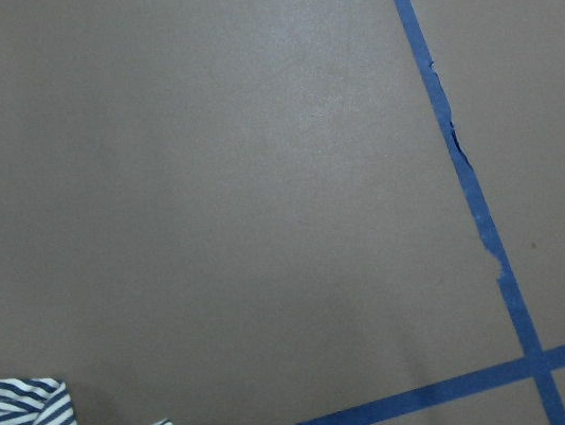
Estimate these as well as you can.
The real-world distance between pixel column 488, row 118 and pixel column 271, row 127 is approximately 127mm.
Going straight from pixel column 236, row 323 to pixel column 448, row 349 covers 110mm.
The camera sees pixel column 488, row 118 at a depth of 283mm.
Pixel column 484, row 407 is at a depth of 245mm.
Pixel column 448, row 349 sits 252mm from the camera.
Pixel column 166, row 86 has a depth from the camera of 293mm.
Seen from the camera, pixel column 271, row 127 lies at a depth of 285mm.
